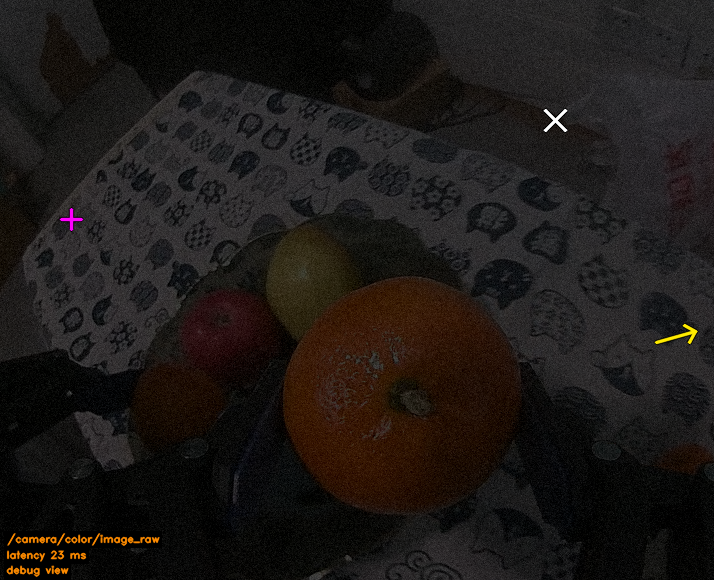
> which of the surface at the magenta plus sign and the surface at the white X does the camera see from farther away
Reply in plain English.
As for the surface at the magenta plus sign and the surface at the white X, the farther away is the surface at the white X.
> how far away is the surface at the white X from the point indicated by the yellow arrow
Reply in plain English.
The estimated distance from the surface at the white X to the point indicated by the yellow arrow is 0.709 m.
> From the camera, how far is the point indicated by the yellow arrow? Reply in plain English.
The point indicated by the yellow arrow appears at a camera distance of 0.205 m.
